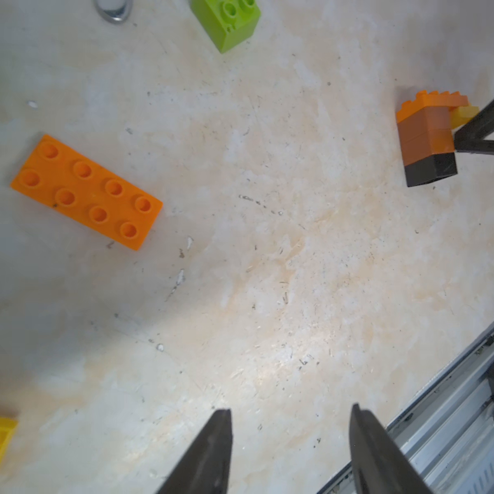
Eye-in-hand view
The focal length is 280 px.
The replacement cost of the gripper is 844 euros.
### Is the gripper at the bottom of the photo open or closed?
The gripper is open.

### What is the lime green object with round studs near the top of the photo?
A toy building brick

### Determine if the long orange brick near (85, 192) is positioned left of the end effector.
yes

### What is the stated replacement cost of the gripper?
The stated replacement cost of the gripper is 844 euros.

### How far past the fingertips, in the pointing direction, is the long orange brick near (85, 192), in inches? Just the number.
3.4

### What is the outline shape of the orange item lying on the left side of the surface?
A rectangle

